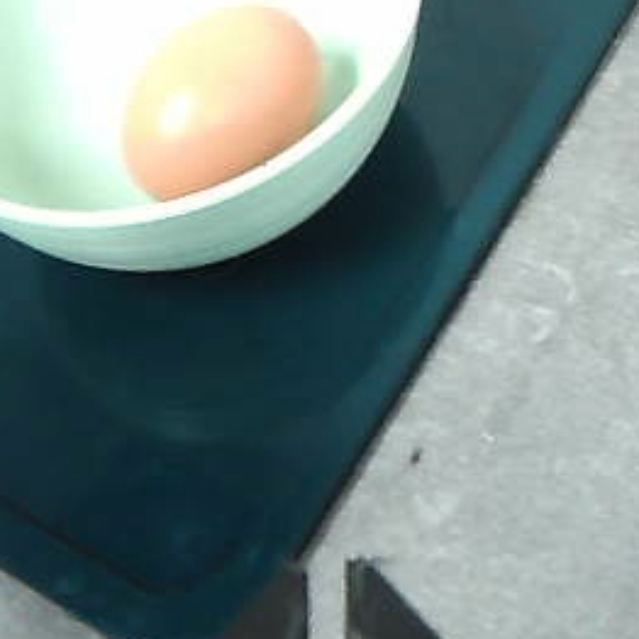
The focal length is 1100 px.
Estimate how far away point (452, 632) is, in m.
0.240
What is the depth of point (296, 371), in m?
0.271
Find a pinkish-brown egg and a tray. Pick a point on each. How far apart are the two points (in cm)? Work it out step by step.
Pinkish-brown egg: pixel (223, 96), depth ≈ 26.4 cm
Tray: pixel (184, 462), depth ≈ 26.4 cm
Difference across the image ≈ 8.8 cm
Depth difference = 26.4 − 26.4 = 0.0 cm
Distance = √(difference across the image² + depth difference²) = √(8.8² + 0.0²) = 8.8 cm
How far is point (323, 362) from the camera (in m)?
0.271
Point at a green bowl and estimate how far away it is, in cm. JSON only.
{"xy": [37, 25], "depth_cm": 30.0}
